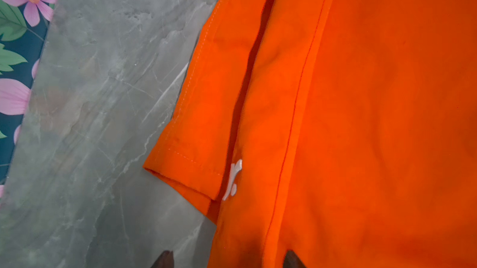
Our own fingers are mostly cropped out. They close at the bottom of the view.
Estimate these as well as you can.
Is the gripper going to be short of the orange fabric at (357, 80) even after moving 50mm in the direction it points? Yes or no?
Yes.
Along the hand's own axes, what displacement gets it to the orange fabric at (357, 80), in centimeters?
8.6cm right, 6.6cm up, 7.3cm forward.
